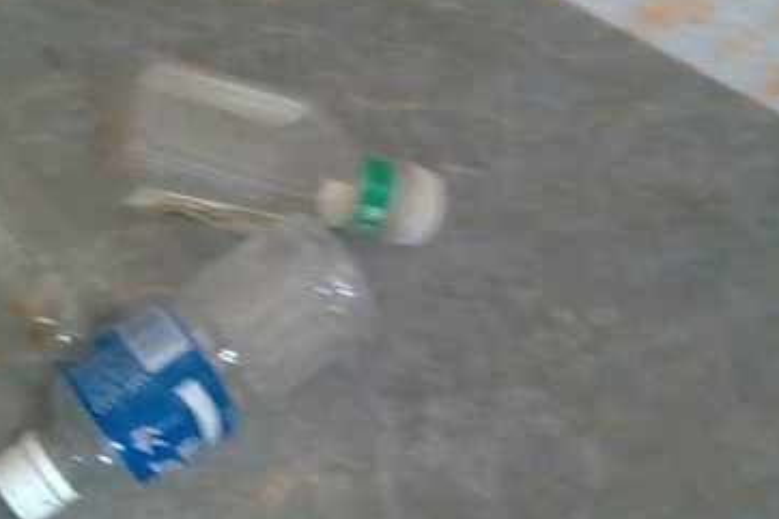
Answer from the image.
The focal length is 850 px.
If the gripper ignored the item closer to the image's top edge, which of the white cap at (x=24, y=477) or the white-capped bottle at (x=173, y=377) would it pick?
the white cap
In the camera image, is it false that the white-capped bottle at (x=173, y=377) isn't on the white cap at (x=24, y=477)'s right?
yes
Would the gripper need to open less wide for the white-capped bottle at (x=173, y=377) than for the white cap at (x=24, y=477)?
no
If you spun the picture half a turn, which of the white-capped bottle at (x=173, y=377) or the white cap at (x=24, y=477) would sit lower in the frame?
the white-capped bottle
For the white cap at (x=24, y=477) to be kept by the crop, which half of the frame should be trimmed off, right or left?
right
